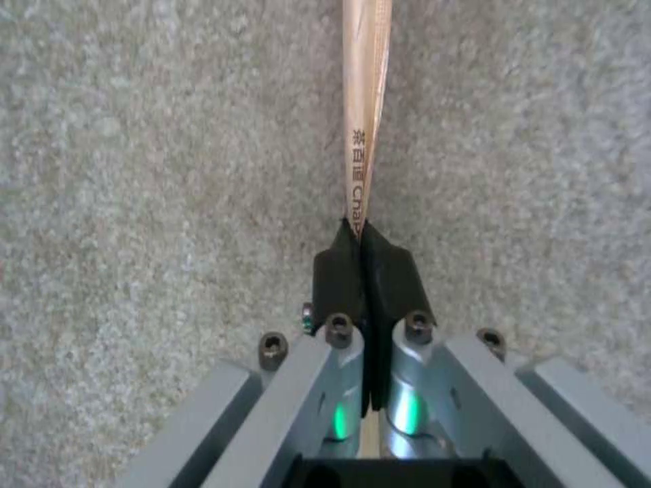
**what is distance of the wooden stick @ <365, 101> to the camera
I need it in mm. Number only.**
114

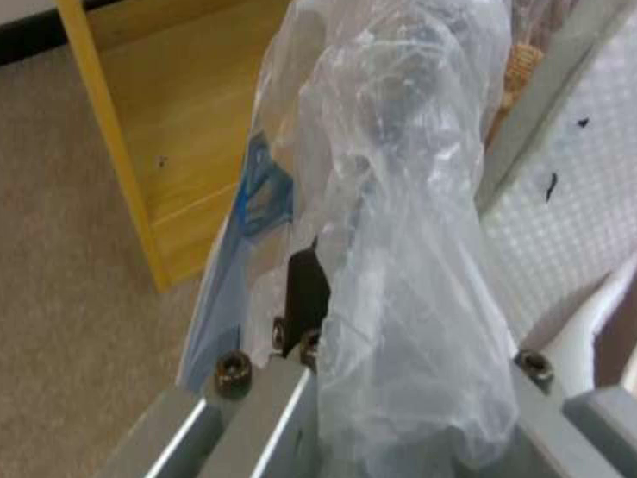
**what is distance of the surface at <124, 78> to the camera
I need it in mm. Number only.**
557

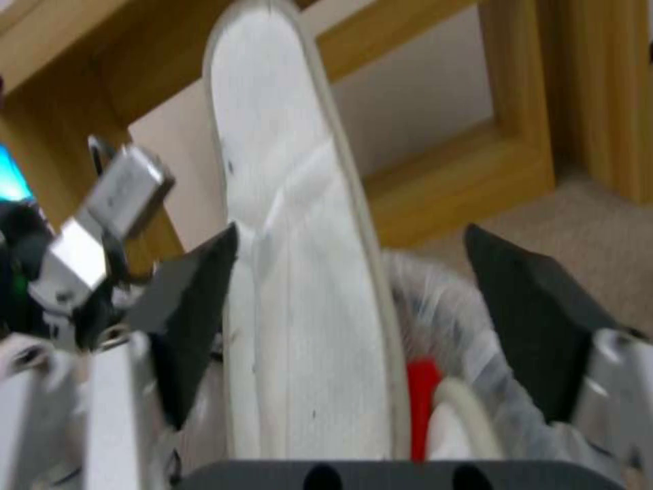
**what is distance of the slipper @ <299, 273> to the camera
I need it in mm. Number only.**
161

